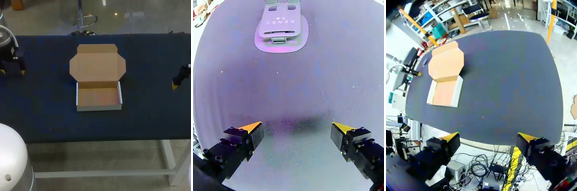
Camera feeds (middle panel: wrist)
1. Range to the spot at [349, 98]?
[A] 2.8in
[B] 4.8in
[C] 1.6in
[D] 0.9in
B
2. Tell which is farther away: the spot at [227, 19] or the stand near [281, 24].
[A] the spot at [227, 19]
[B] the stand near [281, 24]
A
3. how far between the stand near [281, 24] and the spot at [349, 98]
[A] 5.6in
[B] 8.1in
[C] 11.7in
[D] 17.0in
A
